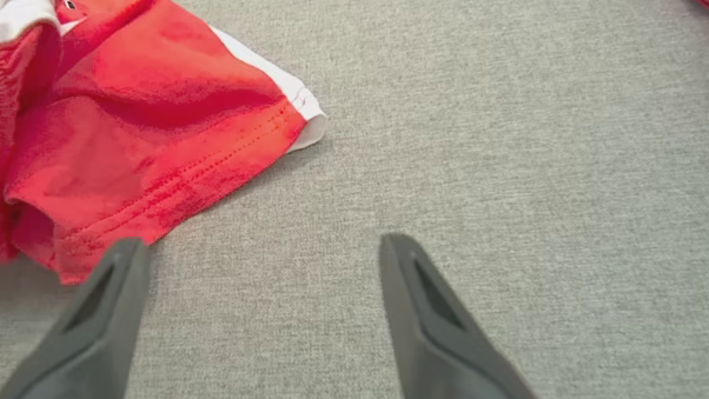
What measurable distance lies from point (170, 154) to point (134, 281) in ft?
0.467

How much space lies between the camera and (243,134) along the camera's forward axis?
0.759 feet

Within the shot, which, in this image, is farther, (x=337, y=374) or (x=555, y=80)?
(x=555, y=80)

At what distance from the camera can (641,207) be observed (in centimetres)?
21.6

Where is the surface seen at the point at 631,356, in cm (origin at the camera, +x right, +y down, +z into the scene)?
(8.0, 4.6, 18.7)

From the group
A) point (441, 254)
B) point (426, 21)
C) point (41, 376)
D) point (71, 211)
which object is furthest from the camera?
point (426, 21)

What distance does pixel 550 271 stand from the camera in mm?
204

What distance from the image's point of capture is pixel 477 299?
0.200 meters

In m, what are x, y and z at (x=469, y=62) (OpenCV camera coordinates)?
(0.050, -0.060, 0.273)

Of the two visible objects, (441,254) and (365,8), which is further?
(365,8)

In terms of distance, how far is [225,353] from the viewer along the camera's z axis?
0.195 metres

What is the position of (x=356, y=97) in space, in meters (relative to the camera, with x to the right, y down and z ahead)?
(0.000, -0.046, 0.266)

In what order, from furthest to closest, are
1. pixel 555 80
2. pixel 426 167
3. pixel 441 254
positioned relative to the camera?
pixel 555 80 > pixel 426 167 > pixel 441 254

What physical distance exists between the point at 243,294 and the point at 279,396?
0.039m

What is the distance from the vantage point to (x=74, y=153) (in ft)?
0.647

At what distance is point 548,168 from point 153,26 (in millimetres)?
161

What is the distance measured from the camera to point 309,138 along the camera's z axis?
24.5 cm

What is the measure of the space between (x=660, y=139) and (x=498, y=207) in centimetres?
6.5

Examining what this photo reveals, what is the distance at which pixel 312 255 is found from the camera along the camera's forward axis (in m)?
0.215

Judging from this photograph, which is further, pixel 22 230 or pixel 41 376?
pixel 22 230

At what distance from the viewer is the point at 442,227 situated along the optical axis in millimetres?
217

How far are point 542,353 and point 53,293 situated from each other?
0.581 ft

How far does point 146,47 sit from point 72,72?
0.100 feet
